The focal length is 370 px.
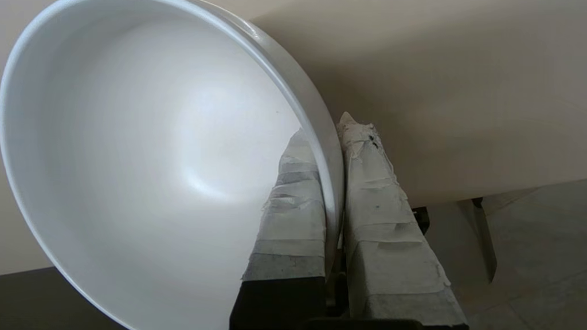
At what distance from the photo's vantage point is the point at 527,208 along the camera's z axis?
103.5 cm

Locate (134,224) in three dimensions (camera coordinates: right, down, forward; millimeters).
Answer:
(-77, 28, 181)

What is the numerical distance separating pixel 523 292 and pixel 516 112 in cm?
145.3

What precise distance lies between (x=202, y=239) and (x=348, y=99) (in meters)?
0.10

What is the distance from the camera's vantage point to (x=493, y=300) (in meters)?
1.35

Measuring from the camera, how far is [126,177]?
7.06 inches

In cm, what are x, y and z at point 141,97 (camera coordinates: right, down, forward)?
(-6.9, -3.1, 16.9)

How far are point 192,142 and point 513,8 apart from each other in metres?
0.15

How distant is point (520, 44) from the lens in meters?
0.14

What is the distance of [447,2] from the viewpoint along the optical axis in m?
0.14

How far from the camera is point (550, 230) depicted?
1.09 metres

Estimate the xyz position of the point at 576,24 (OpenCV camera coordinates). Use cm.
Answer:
(10.5, -5.2, 13.1)

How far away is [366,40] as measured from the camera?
0.16 meters

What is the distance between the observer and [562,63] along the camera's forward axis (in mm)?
138

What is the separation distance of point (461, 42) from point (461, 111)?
30 mm

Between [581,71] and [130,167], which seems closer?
[581,71]

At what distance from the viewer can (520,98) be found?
0.15 meters

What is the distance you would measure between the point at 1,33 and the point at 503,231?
1229 millimetres
